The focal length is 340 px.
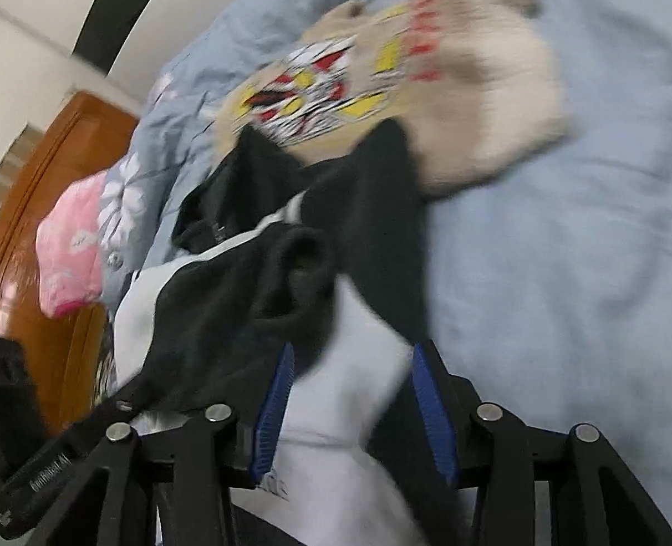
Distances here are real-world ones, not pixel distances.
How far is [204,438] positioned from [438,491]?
0.369ft

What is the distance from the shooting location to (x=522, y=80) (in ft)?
0.55

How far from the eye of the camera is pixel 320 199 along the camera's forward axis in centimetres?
21.3

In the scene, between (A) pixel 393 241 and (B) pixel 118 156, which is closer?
(A) pixel 393 241

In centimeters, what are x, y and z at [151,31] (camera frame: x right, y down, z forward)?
(-91.7, -114.9, 115.5)

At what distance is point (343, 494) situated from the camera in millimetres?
163

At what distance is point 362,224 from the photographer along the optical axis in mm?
189

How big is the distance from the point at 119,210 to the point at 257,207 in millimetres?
456

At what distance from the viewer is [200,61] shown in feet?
1.93

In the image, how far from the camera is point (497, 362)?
137mm

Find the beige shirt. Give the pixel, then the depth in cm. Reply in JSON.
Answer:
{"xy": [463, 97], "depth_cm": 19.7}

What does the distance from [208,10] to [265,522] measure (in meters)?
1.70

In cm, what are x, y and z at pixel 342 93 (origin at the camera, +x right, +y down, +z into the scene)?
(0.5, -16.7, 28.8)

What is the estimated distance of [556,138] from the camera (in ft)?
0.47

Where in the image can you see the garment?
(219, 319)

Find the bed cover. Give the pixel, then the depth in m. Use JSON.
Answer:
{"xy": [629, 269], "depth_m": 0.103}

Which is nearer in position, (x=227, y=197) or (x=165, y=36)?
(x=227, y=197)

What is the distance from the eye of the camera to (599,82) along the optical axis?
0.13 m

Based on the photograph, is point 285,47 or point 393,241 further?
point 285,47

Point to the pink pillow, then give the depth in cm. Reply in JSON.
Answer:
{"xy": [72, 249], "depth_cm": 56.5}

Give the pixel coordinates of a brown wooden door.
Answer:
[31, 222]

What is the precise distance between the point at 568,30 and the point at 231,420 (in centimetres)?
29.6
